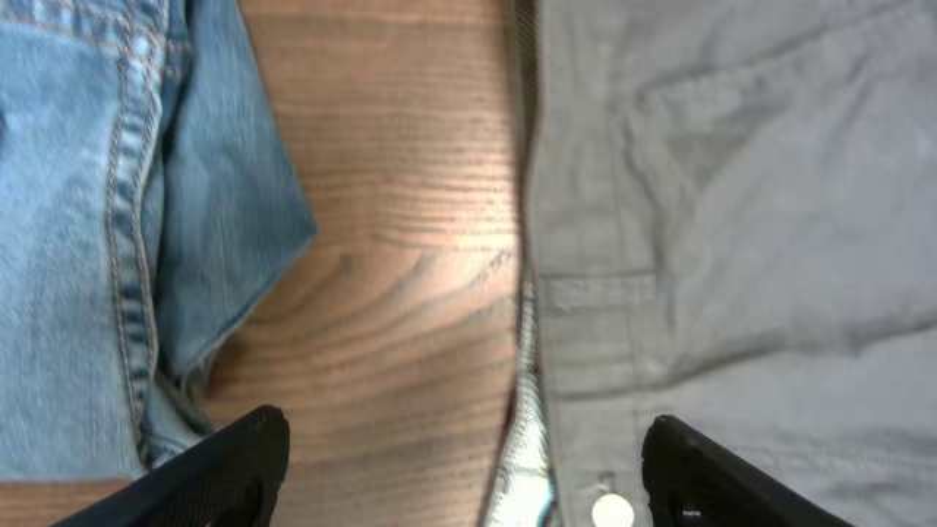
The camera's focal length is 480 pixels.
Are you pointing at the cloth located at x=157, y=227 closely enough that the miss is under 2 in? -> No
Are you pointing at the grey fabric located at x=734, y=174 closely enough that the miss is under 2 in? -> No
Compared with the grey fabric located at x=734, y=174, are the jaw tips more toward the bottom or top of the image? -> Bottom
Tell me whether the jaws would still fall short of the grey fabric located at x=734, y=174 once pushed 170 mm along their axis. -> No
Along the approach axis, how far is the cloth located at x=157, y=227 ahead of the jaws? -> 6.3 cm
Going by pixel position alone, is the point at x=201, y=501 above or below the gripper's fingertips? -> Below
